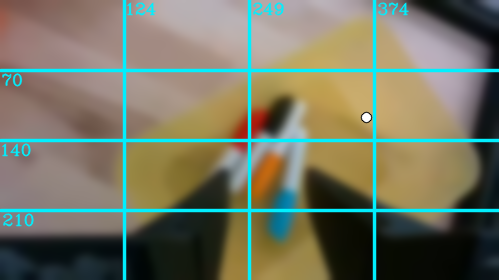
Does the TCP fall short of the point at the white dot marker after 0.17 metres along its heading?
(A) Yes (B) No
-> (B) No
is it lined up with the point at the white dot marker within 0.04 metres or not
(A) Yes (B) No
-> (B) No
